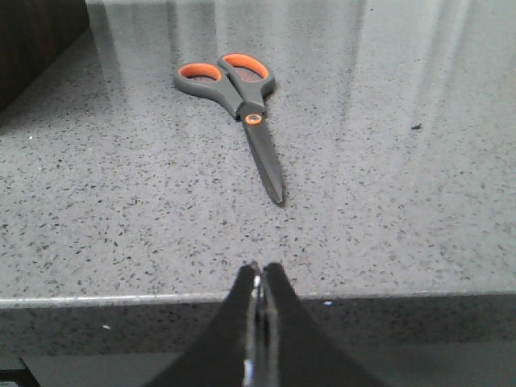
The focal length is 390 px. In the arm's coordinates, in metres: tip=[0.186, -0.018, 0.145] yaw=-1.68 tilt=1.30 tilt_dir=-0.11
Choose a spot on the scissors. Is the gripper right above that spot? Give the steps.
Scissors: at (245, 108)
Going straight down, the gripper lands at: (265, 362)
Gap right in the picture ≈ -0.007 m
Gap up in the picture ≈ 0.181 m
Picture right, in the arm's axes = (cos(yaw), sin(yaw)) = (cos(-1.68), sin(-1.68)) = (-0.109, -0.994)
Picture up, in the arm's axes = (-sin(yaw), cos(yaw)) = (0.994, -0.109)
Move = gap right × picture right + gap up × picture up = -0.007 × (-0.109, -0.994) + 0.181 × (0.994, -0.109) = (0.181, -0.013) m
Target = tip + move = (0.186, -0.018) + (0.181, -0.013) = (0.367, -0.031) m
Length of the move = √(0.181² + (-0.013)²) = 0.181 m
Lined up (within 0.02 m)? 0.181 ≥ 0.02, so no
